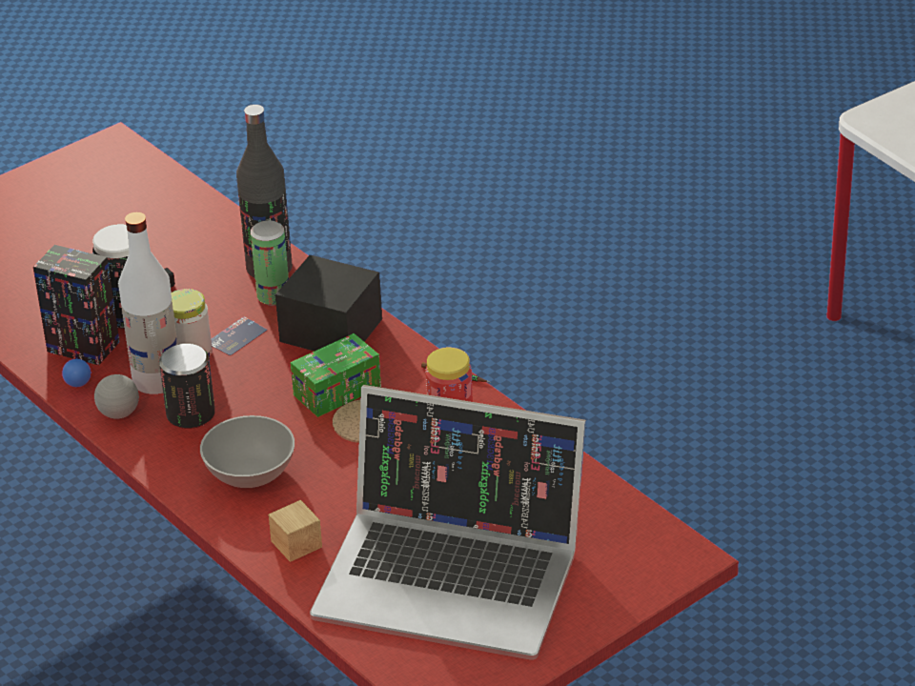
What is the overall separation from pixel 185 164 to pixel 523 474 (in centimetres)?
213.5

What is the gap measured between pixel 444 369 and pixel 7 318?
0.782 meters

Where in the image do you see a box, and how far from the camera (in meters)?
[76, 304], 3.787 meters

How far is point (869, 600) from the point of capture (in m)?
4.241

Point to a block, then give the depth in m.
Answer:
[295, 531], 3.452 m

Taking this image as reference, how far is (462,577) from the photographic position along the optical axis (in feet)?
11.230

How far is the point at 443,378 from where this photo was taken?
3613 mm

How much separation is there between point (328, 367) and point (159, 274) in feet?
0.942

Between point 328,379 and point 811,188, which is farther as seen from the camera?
point 811,188

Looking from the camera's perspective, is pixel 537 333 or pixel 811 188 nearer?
pixel 537 333

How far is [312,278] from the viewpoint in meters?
3.854

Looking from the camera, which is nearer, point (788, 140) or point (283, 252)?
point (283, 252)

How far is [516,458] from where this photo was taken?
3437 mm

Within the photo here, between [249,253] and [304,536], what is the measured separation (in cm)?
68.2

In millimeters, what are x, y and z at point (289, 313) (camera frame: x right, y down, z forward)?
(-260, -45, 3835)

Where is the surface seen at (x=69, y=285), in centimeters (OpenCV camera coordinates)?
(-59.1, -8.8, 376.9)

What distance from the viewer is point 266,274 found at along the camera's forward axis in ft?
12.851

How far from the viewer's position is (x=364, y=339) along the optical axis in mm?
3872

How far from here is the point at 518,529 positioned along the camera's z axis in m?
3.473
